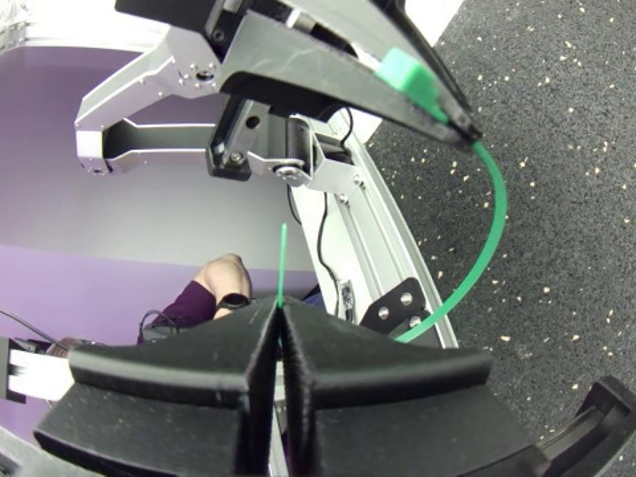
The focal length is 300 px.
Q: What's the camera depth reading for the spot at pixel (521, 337)? Round it. Reply in plain English.
A: The depth at the spot at pixel (521, 337) is 9 in.
Q: Next: the spot at pixel (521, 366) or the spot at pixel (194, 175), which is closer to the camera? Reply in plain English.
A: Between the spot at pixel (521, 366) and the spot at pixel (194, 175), the one more in the foreground is the spot at pixel (521, 366).
Q: Check: the spot at pixel (100, 300) nearer than 25 in to camera? Write 1 for yes and 0 for no.
A: 0
Q: Give me the range from the camera to the spot at pixel (138, 240). Round it. Reply in plain English.
A: The spot at pixel (138, 240) sits 49 in from the camera.
